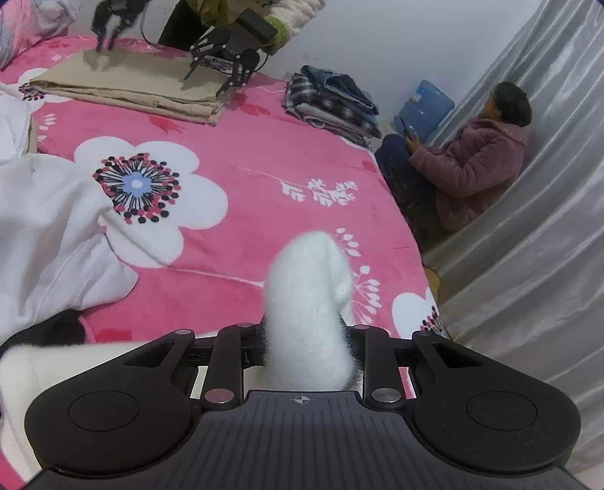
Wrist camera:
Operator: What is the depth separation between the pink blanket at (265, 211) and the curtain at (546, 227), the farther of the two? Use a full sentence.
Robot: The extra depth of the curtain at (546, 227) over the pink blanket at (265, 211) is 491mm.
Operator: Camera distance of the purple coat at (472, 163)? Use a full sentence.
Robot: The camera is separated from the purple coat at (472, 163) by 964mm.
Operator: Give the depth of the surface at (228, 145) relative to the camera. Use a full sentence.
Robot: The z-distance from the camera to the surface at (228, 145) is 435mm.
Operator: What's the distance from my viewpoint to the folded beige cloth at (129, 91)? Use a full sentence.
Robot: From the viewpoint of this photo, the folded beige cloth at (129, 91) is 370mm away.
Operator: Going by depth from the camera, is the surface at (484, 217) the nearer one relative to the surface at (256, 125)?
Robot: nope
Operator: What's the distance from my viewpoint to the surface at (519, 341)? Use a full sentence.
Robot: Along the camera's viewing axis, the surface at (519, 341) is 873mm out.
